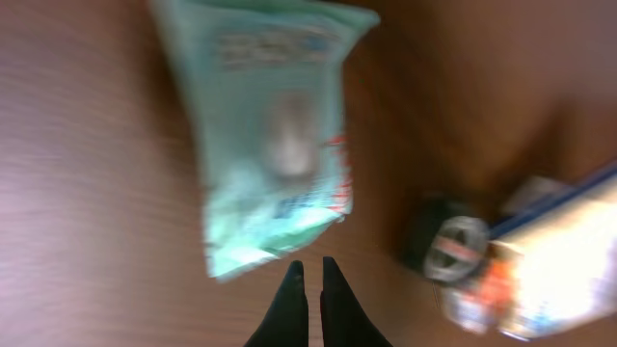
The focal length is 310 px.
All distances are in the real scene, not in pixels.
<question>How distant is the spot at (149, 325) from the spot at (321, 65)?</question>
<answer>Roughly 161 mm.</answer>
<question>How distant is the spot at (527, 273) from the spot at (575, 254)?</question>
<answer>Roughly 49 mm.</answer>
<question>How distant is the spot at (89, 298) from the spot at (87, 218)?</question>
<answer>Roughly 40 mm.</answer>
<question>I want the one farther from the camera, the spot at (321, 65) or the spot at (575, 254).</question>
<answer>The spot at (575, 254).</answer>
